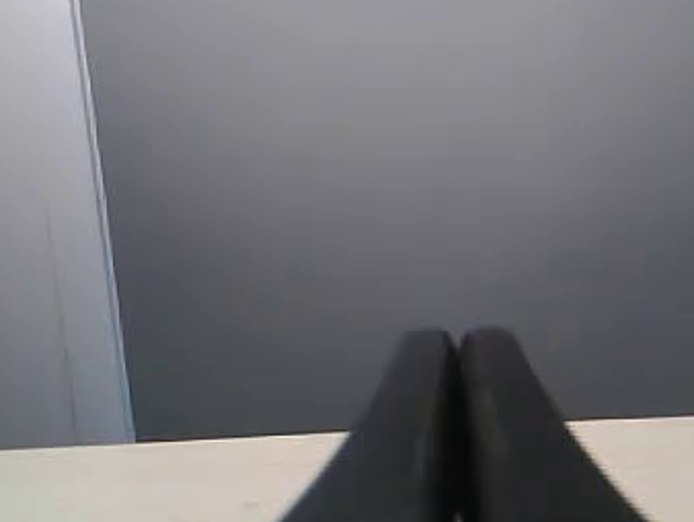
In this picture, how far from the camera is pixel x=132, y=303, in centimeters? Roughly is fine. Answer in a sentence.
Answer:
From where the picture was taken, pixel x=132, y=303 is about 92 cm away.
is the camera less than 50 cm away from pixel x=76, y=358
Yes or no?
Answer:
No.
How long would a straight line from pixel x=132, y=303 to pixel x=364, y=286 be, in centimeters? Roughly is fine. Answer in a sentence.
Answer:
Taking depth into account, pixel x=132, y=303 and pixel x=364, y=286 are 20 cm apart.
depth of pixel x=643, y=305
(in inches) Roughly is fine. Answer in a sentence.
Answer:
The range from the camera to pixel x=643, y=305 is 35 in.
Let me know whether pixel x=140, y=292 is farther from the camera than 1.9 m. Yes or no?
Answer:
No.
